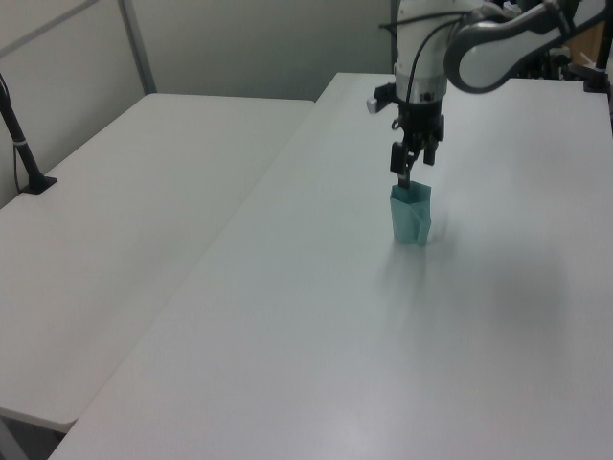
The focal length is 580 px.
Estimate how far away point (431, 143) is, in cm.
110.7
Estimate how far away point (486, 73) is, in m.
0.850
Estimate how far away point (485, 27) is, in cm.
85.6
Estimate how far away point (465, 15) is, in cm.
91.6
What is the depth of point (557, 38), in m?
0.824
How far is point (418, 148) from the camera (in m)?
1.062
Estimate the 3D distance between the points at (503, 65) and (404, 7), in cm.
18.7
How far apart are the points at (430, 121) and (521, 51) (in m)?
0.218
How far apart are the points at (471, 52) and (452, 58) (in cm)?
3.2
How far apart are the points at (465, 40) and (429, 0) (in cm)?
9.9
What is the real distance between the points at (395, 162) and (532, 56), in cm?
30.4
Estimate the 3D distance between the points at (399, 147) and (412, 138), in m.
0.031
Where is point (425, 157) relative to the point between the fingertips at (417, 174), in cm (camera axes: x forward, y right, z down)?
2.0, 2.1, -3.6
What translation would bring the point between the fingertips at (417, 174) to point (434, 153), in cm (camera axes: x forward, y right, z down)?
0.2, 3.4, -4.1
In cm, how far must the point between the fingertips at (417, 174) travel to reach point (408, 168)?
7.2
